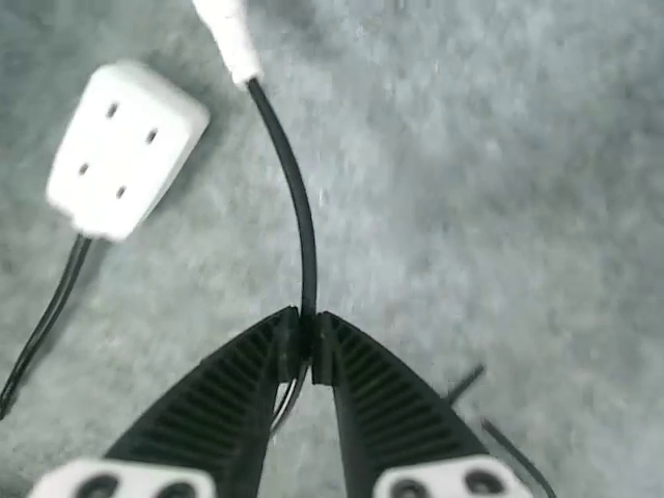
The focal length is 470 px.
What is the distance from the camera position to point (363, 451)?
8.4 cm

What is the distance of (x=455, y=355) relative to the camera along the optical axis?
0.207 metres

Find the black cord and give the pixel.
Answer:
[301, 209]

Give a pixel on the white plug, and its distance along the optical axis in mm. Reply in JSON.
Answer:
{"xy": [231, 31], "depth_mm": 123}

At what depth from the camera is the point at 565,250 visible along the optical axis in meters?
0.182

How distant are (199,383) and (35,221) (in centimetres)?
12.4

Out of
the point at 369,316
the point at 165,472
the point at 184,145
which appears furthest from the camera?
the point at 369,316

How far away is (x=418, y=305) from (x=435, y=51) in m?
0.098

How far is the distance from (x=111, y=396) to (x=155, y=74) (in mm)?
151

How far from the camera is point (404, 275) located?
0.617ft

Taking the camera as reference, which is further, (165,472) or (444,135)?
(444,135)

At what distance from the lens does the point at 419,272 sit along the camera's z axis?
0.187 m

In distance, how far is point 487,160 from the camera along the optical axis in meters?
0.165

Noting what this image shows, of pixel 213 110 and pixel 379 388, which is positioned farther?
pixel 213 110

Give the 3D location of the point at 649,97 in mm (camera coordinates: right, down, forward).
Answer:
(106, -48, 154)

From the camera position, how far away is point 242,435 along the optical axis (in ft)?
0.281

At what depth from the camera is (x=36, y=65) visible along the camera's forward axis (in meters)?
0.153

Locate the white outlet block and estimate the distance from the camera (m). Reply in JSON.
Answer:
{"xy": [122, 145], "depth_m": 0.147}

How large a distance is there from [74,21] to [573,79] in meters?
0.159

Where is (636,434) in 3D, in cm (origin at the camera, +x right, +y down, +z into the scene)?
(15.1, 9.3, 22.9)
